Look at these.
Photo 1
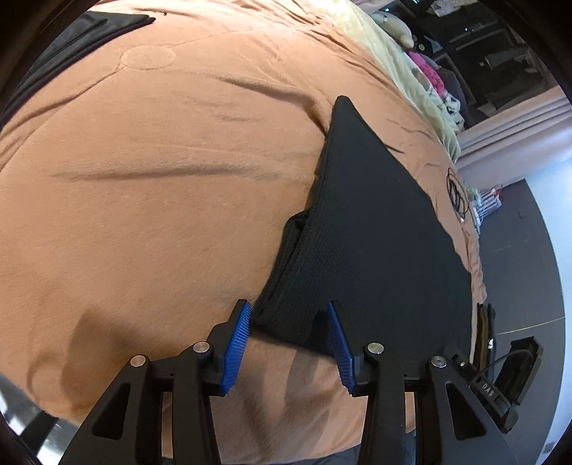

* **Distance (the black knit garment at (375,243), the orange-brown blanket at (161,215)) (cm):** 18.2
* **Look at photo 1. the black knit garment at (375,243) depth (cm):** 20.0
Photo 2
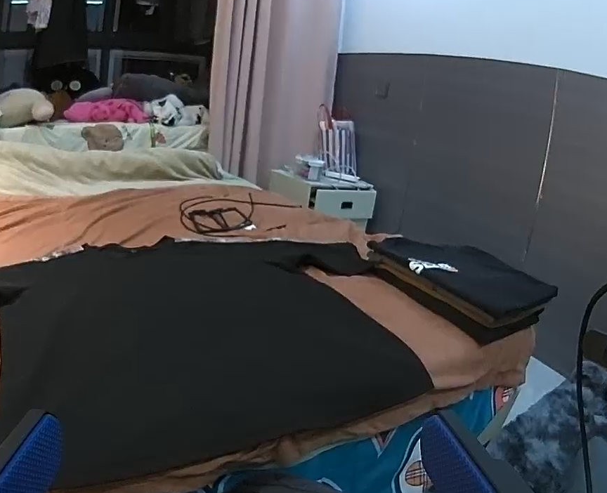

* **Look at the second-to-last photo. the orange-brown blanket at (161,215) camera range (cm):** 10.4
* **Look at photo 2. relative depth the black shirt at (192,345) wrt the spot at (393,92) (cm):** -146.7
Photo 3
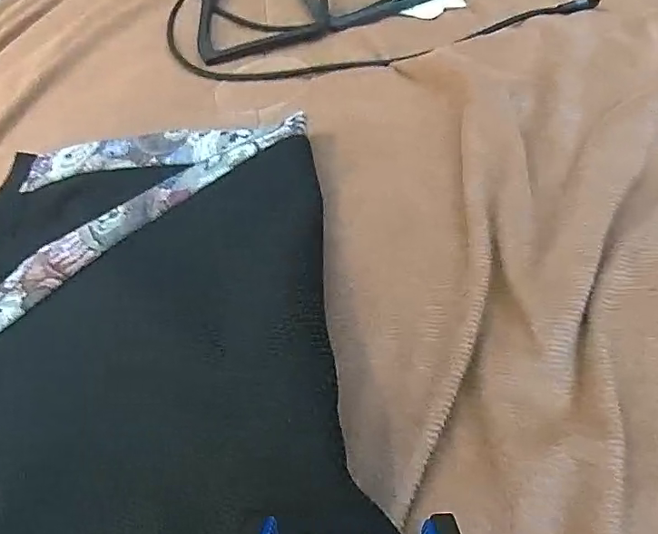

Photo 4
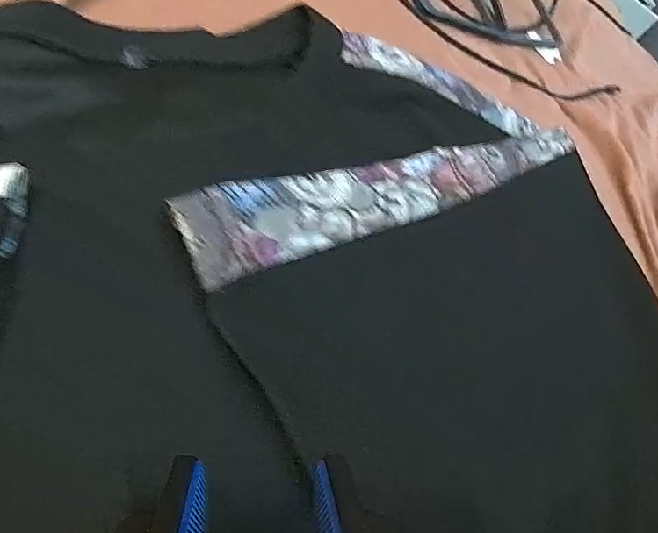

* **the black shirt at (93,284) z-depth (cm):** 14.6
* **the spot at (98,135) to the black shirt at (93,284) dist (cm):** 5.9
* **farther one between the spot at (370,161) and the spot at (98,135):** spot at (370,161)
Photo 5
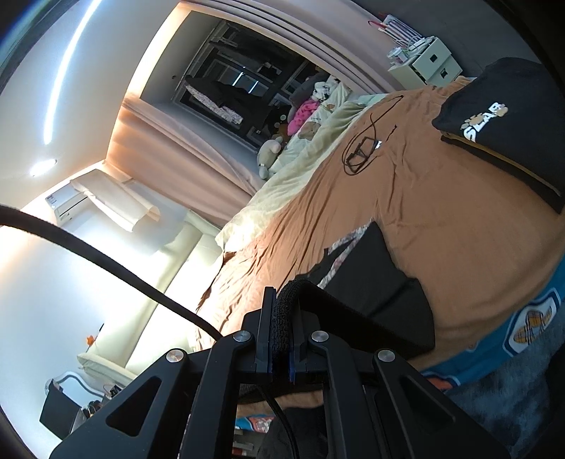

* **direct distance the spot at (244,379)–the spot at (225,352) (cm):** 1.2
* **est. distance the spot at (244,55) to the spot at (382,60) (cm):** 122.5
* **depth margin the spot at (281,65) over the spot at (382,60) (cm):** 45.7
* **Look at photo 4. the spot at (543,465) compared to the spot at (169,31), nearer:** spot at (543,465)
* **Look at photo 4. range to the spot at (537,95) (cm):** 36.6
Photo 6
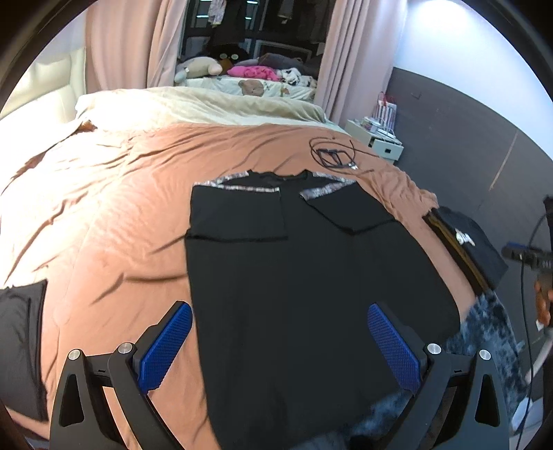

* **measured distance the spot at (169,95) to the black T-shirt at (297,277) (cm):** 109.8
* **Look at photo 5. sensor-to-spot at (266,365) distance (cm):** 6.9
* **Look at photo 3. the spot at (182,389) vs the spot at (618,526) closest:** spot at (618,526)
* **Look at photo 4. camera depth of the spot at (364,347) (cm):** 17.5
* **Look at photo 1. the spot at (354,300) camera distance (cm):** 16.1
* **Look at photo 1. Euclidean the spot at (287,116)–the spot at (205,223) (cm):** 14.0
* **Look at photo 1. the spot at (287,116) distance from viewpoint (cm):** 18.5
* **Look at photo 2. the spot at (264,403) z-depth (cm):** 48.8
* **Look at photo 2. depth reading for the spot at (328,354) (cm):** 61.1
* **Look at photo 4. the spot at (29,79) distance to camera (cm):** 17.1
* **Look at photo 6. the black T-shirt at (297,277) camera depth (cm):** 37.8
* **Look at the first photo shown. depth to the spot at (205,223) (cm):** 11.7
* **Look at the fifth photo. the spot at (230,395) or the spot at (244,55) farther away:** spot at (244,55)
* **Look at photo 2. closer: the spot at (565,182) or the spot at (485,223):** spot at (565,182)
